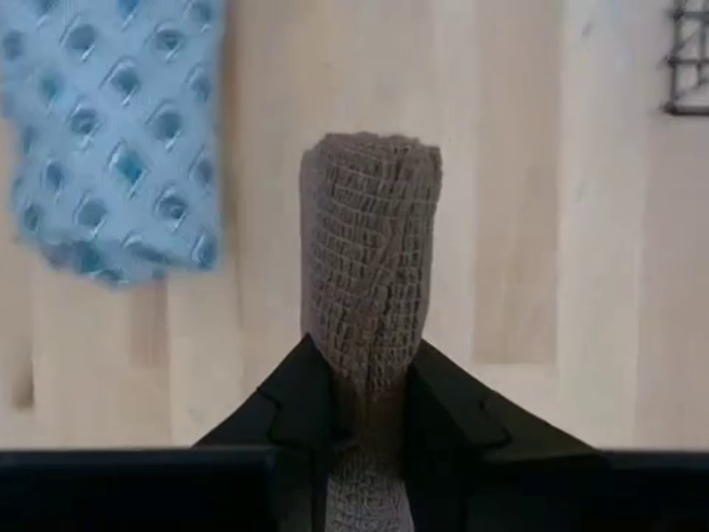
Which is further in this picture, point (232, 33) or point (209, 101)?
point (232, 33)

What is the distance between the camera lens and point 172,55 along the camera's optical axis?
22.9 cm

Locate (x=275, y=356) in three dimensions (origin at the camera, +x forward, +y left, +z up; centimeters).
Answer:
(28.2, 4.8, -5.4)

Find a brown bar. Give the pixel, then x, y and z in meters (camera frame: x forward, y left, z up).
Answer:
(370, 253), at (0.079, -0.002, 0.002)

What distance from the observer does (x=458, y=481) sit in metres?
0.06

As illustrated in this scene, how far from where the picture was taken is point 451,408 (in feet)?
0.23

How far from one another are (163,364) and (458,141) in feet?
0.71

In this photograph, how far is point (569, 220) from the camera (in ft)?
0.91

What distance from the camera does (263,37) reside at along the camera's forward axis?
0.883 ft

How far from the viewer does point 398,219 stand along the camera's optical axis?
0.08 m

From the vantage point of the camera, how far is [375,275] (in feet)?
0.26

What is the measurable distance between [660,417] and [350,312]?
0.28m

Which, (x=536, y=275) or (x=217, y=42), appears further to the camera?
(x=536, y=275)

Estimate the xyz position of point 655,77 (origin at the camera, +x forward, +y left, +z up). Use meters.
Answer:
(0.272, -0.160, 0.101)

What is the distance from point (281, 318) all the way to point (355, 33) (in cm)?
16.8

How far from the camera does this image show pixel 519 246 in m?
0.28

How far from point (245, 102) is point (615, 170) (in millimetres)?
209
